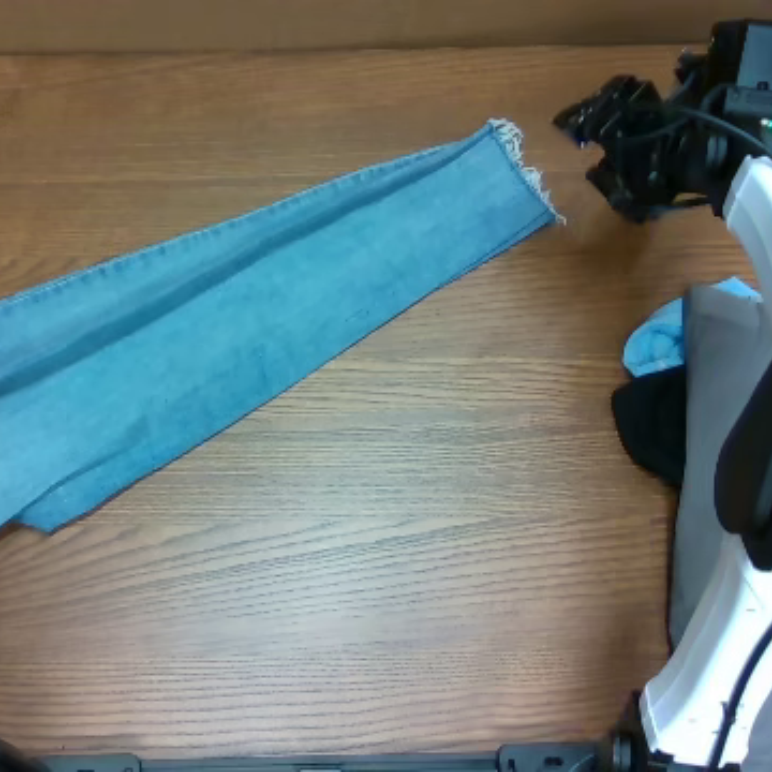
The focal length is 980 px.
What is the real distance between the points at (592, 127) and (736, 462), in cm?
37.7
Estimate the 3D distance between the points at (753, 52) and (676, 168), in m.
0.101
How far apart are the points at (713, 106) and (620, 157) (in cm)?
8.7
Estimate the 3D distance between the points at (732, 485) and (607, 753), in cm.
26.0
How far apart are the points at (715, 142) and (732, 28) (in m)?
0.110
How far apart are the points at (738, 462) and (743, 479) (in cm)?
1.2
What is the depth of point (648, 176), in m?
0.807
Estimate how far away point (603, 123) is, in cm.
81.3
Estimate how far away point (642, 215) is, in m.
0.862
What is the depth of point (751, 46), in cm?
70.0
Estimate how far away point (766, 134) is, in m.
0.663
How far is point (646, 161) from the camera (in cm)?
80.0
